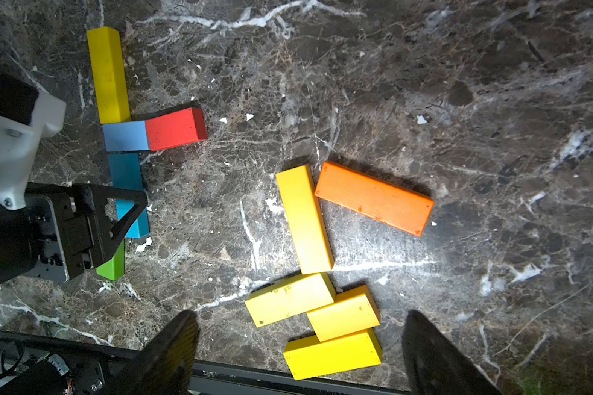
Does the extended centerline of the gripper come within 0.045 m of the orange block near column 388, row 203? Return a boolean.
False
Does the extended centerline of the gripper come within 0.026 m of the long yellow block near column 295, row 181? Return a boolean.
True
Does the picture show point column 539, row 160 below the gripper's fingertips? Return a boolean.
False
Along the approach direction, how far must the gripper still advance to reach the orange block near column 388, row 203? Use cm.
10.6 cm
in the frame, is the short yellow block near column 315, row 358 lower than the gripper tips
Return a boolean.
True
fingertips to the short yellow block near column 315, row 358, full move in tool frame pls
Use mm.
15 mm to the right; 162 mm down; 78 mm forward
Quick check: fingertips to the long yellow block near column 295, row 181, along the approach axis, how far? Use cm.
13.0 cm
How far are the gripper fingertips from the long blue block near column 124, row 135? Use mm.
265 mm
